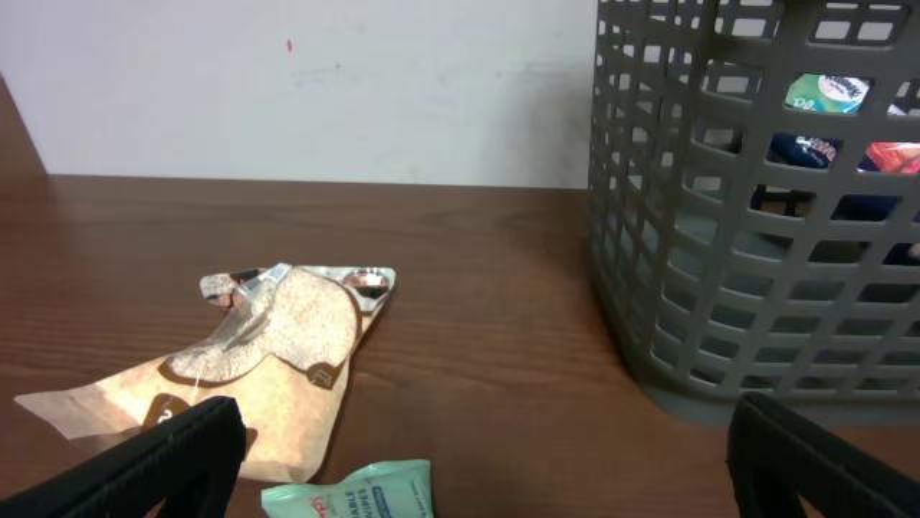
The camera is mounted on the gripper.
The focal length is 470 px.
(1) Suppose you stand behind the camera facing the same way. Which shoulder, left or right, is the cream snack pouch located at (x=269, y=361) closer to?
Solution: left
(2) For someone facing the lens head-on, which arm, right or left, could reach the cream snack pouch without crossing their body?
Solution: right
